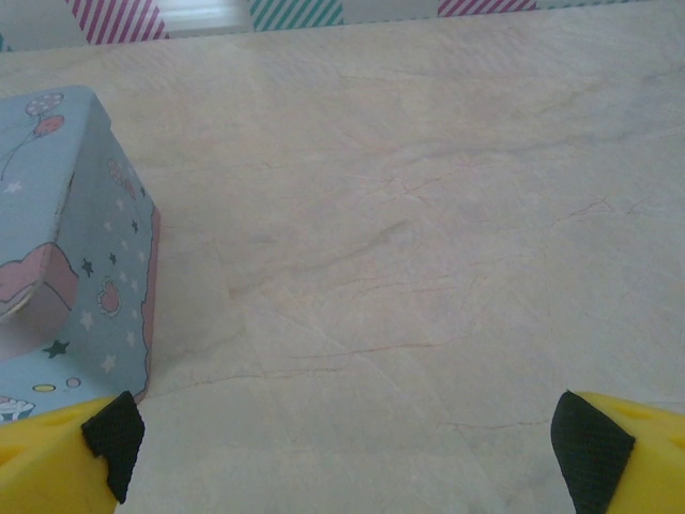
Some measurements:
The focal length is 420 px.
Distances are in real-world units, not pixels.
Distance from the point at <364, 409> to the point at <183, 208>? 155 mm
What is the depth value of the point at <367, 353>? 174 mm
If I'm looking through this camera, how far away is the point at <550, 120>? 260 mm
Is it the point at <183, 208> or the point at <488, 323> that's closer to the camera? the point at <488, 323>
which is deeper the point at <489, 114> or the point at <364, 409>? the point at <489, 114>
